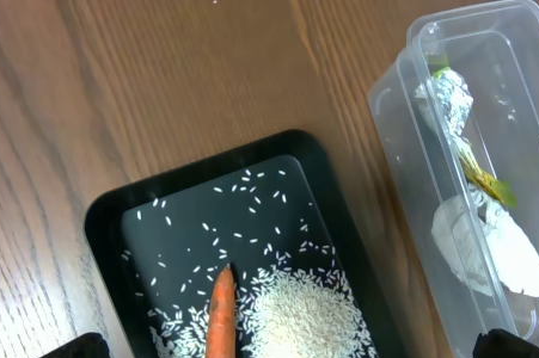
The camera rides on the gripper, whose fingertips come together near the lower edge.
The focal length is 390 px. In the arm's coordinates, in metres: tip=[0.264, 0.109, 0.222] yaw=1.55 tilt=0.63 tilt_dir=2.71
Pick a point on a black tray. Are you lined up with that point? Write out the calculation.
Black tray: at (172, 240)
Where the gripper would land if lowered vertically: (210, 289)
Error right in the picture ≈ -0.031 m
Error up in the picture ≈ 0.038 m
Picture right, in the arm's axes = (cos(yaw), sin(yaw)) = (cos(1.55), sin(1.55)) = (0.021, 1.000)
Picture up, in the arm's axes = (-sin(yaw), cos(yaw)) = (-1.000, 0.021)
Move = error right × picture right + error up × picture up = -0.031 × (0.021, 1.000) + 0.038 × (-1.000, 0.021) = (-0.039, -0.030) m
Target = tip + move = (0.264, 0.109) + (-0.039, -0.030) = (0.225, 0.079) m
Length of the move = √((-0.039)² + (-0.030)²) = 0.049 m
Lined up (within 0.02 m)? 0.049 ≥ 0.02, so no
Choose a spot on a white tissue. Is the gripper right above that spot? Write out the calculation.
White tissue: at (525, 275)
Where the gripper would land if lowered vertically: (210, 289)
Error right in the picture ≈ 0.271 m
Error up in the picture ≈ 0.012 m
Picture right, in the arm's axes = (cos(yaw), sin(yaw)) = (cos(1.55), sin(1.55)) = (0.021, 1.000)
Picture up, in the arm's axes = (-sin(yaw), cos(yaw)) = (-1.000, 0.021)
Move = error right × picture right + error up × picture up = 0.271 × (0.021, 1.000) + 0.012 × (-1.000, 0.021) = (-0.006, 0.271) m
Target = tip + move = (0.264, 0.109) + (-0.006, 0.271) = (0.258, 0.380) m
Length of the move = √((-0.006)² + 0.271²) = 0.271 m
Lined up (within 0.02 m)? 0.271 ≥ 0.02, so no
